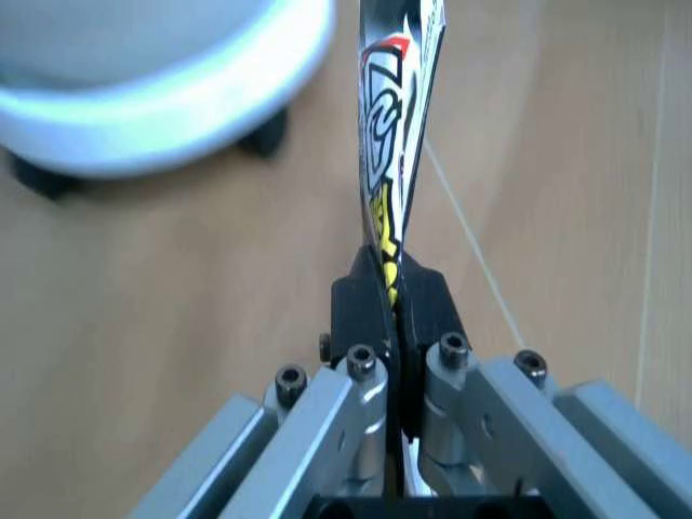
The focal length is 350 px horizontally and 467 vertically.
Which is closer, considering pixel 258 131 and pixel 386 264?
pixel 386 264

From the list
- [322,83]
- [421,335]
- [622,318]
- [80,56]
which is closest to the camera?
[421,335]

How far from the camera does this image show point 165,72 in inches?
10.81

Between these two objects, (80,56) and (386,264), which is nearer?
(386,264)

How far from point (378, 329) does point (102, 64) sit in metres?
0.280

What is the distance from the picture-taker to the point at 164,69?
0.274m

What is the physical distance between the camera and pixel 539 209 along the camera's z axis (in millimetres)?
377

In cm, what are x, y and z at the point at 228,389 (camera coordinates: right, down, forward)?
(-9.6, 7.9, 29.1)

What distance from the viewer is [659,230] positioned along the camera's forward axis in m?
0.358

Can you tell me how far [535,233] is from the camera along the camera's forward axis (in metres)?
0.363

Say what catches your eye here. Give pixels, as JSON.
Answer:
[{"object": "flat printed wrapper", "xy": [391, 140]}]

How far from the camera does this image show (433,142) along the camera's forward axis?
432 millimetres

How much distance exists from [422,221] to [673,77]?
16.14 inches

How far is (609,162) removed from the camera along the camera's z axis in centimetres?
40.6

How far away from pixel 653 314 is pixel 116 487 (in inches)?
18.38

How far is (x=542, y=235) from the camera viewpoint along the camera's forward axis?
0.361 meters

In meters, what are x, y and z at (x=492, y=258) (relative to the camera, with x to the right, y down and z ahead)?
(0.149, -0.003, 0.350)
